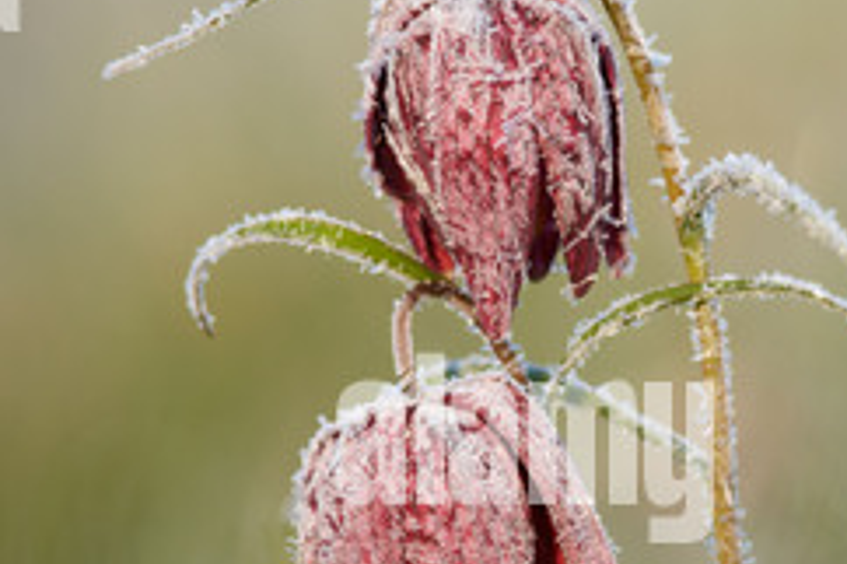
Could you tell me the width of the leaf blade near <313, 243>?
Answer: 0.4 cm.
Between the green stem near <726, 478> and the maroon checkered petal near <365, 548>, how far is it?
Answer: 4.2 cm.
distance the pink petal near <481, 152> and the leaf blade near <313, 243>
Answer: 2.5 cm.
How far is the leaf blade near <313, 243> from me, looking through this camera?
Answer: 35.5 cm.
